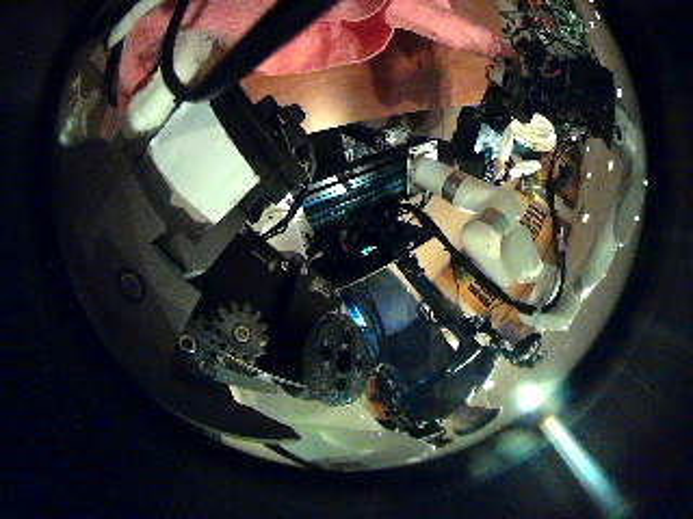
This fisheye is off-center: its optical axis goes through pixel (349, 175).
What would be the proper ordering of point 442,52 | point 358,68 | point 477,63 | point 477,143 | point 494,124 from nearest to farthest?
point 494,124
point 358,68
point 442,52
point 477,63
point 477,143

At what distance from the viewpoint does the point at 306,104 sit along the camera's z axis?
0.26 metres

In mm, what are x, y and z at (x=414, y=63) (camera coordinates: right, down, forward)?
(144, -245, 300)

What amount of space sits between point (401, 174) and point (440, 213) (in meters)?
1.99

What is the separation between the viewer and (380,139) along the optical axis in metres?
0.47

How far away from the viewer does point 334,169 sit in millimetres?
414

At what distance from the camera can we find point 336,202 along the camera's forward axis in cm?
43.6

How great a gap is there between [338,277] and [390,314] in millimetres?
475

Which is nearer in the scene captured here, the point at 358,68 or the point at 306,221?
the point at 358,68

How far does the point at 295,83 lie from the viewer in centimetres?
23.6

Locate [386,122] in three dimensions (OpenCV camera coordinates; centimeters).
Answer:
(28.6, -40.4, 119.8)

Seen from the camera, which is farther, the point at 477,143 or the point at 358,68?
the point at 477,143

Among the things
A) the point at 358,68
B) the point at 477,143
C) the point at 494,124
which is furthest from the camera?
the point at 477,143

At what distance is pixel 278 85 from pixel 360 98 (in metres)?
0.15

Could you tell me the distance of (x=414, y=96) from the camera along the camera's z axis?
1.096 ft

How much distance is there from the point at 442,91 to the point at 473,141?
1.903ft

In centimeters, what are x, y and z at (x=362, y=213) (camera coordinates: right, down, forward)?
(4.2, 11.6, 49.3)

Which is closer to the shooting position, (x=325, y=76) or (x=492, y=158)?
(x=325, y=76)

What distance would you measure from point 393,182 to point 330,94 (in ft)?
1.07

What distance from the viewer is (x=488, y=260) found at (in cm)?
25.1

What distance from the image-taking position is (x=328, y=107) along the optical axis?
0.900 ft

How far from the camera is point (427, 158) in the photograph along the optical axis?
0.47m

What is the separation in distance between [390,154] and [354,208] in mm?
186
